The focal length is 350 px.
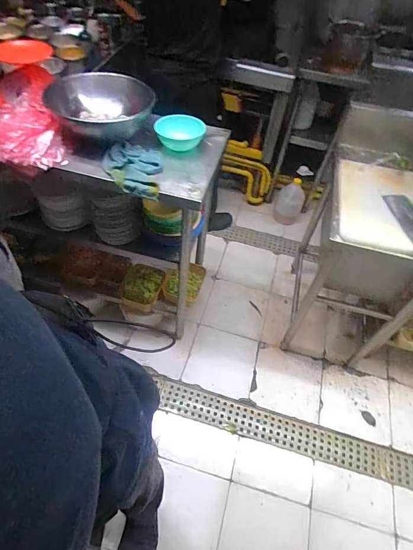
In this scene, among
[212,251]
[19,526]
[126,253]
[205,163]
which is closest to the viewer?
[19,526]

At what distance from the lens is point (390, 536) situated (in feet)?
3.98

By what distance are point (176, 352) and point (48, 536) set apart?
1057 mm

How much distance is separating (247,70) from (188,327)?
1210 millimetres

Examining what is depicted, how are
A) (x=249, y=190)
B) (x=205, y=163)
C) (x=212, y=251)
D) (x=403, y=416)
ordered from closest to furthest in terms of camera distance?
(x=205, y=163) → (x=403, y=416) → (x=212, y=251) → (x=249, y=190)

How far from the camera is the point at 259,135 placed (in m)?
2.00

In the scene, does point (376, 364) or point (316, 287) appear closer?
point (316, 287)

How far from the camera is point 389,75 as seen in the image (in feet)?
5.45

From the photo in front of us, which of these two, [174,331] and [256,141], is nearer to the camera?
[174,331]

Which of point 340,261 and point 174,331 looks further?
point 174,331

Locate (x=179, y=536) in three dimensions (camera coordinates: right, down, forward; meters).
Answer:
(-0.088, 0.861, 1.149)

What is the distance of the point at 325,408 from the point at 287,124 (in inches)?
56.93

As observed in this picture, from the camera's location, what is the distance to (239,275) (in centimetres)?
185.9

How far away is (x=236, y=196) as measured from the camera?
7.227 ft

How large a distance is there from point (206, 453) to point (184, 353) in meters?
0.41

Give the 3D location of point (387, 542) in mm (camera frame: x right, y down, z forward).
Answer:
(623, 918, 1201)

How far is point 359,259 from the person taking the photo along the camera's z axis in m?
1.08

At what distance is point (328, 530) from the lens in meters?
1.20

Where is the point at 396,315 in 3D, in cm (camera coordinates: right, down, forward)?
(65.8, 14.0, 120.9)

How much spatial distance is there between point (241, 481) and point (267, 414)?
0.27 metres

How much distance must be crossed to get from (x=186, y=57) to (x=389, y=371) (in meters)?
1.69

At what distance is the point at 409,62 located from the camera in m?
1.64

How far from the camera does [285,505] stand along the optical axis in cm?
124.6
